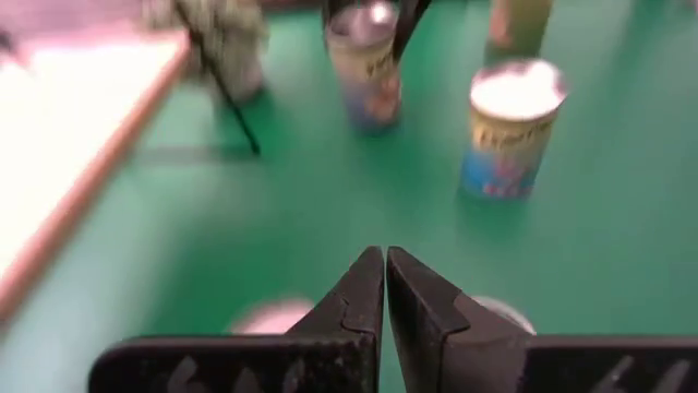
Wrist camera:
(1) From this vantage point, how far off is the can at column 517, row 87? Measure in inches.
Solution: ~10.4 inches.
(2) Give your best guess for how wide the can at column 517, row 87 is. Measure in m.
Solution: ~0.058 meters.
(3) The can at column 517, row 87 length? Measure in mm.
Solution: ~114 millimeters.
